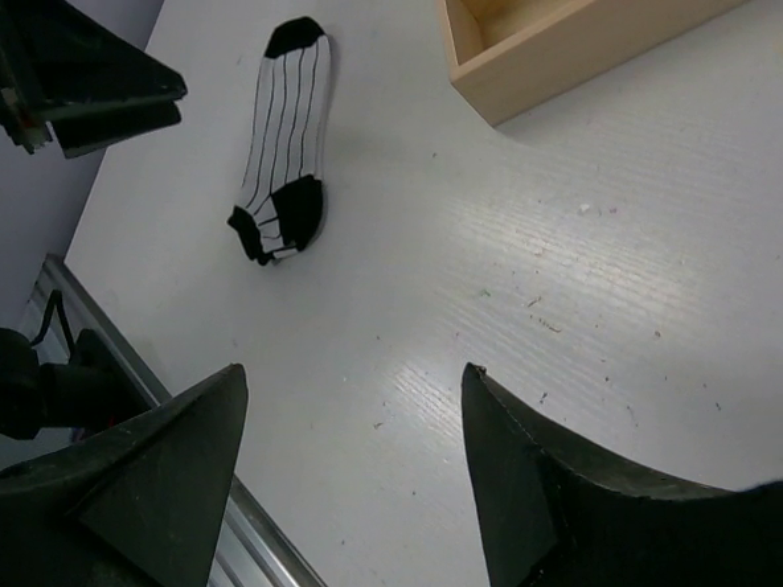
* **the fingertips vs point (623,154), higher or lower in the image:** lower
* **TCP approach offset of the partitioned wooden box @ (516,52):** 189 mm
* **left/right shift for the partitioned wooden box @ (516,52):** 78 mm to the right
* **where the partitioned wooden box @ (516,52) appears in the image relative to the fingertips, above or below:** above
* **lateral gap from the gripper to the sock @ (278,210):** 71 mm to the left
